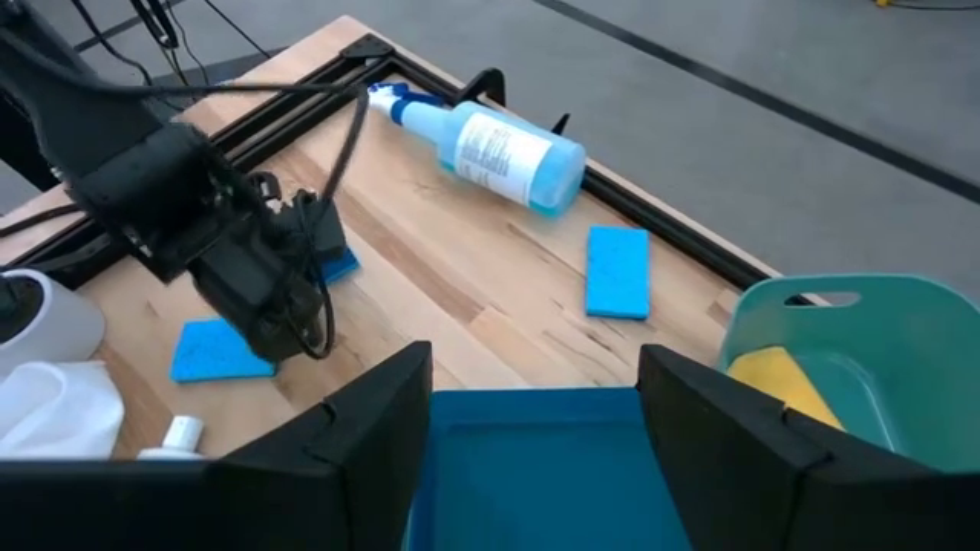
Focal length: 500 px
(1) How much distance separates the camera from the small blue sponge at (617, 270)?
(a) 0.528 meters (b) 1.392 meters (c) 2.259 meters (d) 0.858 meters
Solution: (a)
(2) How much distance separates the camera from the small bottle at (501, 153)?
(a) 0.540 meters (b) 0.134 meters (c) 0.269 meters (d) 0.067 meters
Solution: (a)
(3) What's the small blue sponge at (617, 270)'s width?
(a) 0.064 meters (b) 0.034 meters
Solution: (a)
